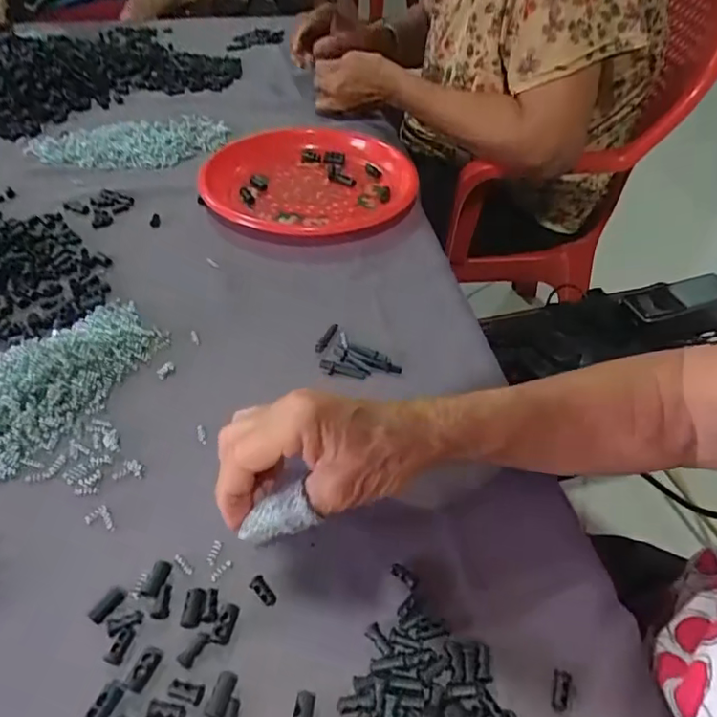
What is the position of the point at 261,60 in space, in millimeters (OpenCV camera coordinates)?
(-152, -468, 880)

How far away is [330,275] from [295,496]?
0.263 meters

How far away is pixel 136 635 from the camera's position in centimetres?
28.5

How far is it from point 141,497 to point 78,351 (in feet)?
0.424

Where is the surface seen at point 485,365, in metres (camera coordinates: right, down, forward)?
(0.096, 0.005, 0.424)

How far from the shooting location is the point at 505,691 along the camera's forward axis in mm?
273

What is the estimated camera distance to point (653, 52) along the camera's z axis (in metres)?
0.654

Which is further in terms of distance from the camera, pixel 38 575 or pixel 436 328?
pixel 436 328

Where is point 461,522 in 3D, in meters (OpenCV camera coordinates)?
(0.061, 0.098, 0.334)

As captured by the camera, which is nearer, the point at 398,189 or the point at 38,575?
the point at 38,575

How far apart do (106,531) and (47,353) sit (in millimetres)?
143

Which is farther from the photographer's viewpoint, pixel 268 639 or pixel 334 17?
pixel 334 17

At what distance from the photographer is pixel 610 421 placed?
314 millimetres

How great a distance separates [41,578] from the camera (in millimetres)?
303

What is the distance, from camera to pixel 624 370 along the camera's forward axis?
337 mm

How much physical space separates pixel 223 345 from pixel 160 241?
0.176 metres

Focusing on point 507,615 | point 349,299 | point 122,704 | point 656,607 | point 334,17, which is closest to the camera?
point 122,704

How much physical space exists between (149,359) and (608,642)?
351mm

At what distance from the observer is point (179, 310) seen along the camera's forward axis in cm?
45.9

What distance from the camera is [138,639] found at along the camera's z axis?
11.17 inches

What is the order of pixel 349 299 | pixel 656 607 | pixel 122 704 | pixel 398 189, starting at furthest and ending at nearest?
1. pixel 398 189
2. pixel 349 299
3. pixel 656 607
4. pixel 122 704

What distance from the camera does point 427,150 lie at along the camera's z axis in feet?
2.670

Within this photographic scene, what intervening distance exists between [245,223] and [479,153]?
0.320 metres
